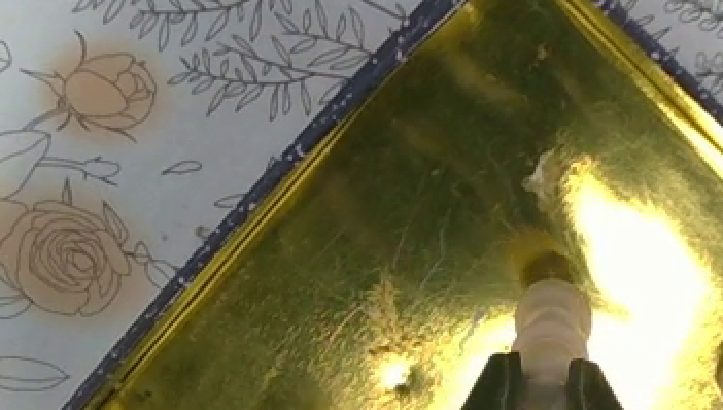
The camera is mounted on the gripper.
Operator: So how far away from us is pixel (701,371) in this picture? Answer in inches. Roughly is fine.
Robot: approximately 8 in
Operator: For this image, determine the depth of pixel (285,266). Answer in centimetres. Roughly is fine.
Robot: approximately 20 cm
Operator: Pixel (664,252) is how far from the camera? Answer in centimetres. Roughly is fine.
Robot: approximately 19 cm
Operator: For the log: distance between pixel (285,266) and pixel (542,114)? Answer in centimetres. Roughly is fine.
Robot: approximately 7 cm
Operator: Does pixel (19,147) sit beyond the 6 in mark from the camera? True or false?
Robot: true
